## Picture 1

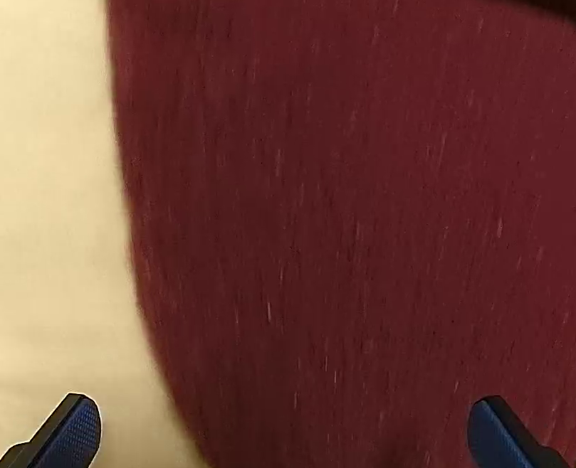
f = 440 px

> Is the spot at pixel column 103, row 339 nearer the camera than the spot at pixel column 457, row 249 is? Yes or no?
yes
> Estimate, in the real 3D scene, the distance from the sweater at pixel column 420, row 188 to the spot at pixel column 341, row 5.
about 6.8 cm
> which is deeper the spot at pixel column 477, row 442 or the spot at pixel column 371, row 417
the spot at pixel column 371, row 417
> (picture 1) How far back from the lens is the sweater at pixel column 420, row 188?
about 12.9 cm
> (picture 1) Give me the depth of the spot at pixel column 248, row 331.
about 11.6 cm
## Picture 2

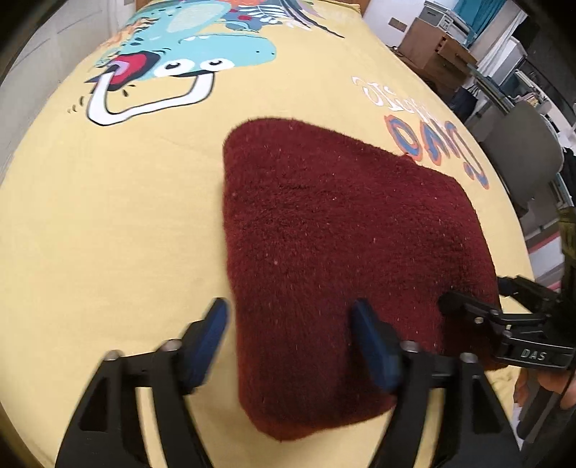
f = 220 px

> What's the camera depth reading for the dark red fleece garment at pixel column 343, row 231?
about 13.2 cm
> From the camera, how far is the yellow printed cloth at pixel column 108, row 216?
about 17.0 cm
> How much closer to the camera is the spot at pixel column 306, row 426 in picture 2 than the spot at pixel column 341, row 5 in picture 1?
3.3 cm
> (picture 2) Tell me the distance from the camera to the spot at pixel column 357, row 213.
about 13.8 cm
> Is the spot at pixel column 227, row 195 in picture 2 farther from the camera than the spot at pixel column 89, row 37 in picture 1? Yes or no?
yes
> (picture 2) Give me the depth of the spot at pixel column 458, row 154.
about 36.1 cm
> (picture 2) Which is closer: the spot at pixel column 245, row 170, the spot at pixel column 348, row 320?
the spot at pixel column 348, row 320
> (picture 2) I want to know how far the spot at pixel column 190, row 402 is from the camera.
about 13.1 cm
